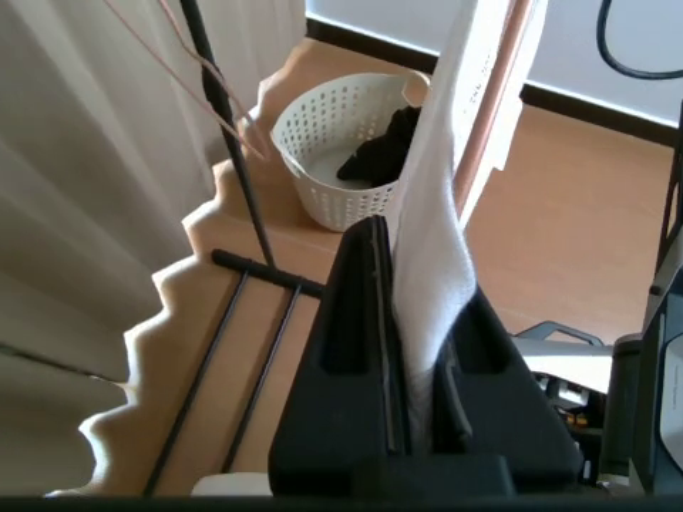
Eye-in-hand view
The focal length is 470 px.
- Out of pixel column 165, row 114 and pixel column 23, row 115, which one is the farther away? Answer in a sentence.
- Pixel column 165, row 114 is more distant.
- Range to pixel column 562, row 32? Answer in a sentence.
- It's about 145.6 centimetres away.
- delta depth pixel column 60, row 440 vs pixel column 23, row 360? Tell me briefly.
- 25.2 centimetres more distance.
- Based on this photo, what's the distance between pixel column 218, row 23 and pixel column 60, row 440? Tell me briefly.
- 107.4 centimetres
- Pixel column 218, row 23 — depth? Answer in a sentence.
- That's 118.6 centimetres.
